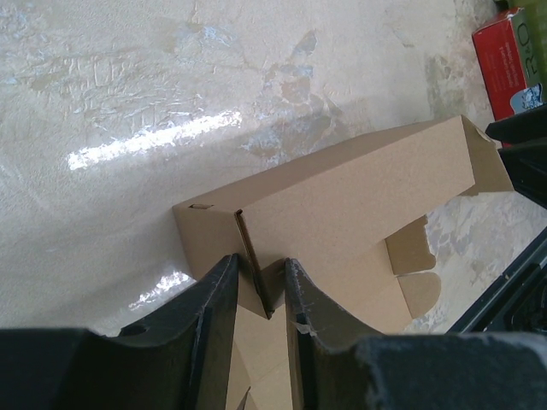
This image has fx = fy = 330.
The distance from the camera to the spot at pixel (183, 103) is 211 mm.
Along the optical axis, the spot at pixel (75, 17) is offset behind the spot at pixel (246, 258) by 38 mm.
The distance from the spot at pixel (246, 258) to the spot at pixel (144, 157) is 103 mm.
For the spot at pixel (328, 307) versus the spot at pixel (144, 157), closer to the camera is the spot at pixel (328, 307).
Between the spot at pixel (35, 20) and the spot at pixel (318, 112), the greater distance from the camera belongs to the spot at pixel (318, 112).
Measured point to point, the spot at pixel (75, 17) and the spot at pixel (183, 103) are 70 mm apart.
